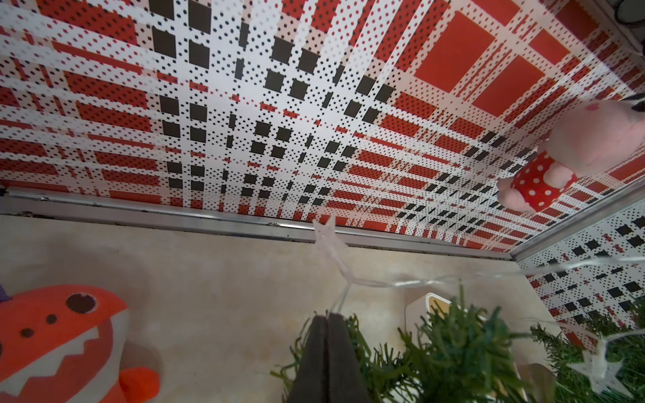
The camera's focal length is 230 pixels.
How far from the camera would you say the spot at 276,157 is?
36.4 centimetres
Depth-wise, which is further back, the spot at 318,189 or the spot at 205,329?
the spot at 318,189
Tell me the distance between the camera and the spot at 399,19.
24.2 centimetres
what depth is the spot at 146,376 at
23.1 centimetres
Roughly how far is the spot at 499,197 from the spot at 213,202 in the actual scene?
51.2 centimetres
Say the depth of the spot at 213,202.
41.4 centimetres
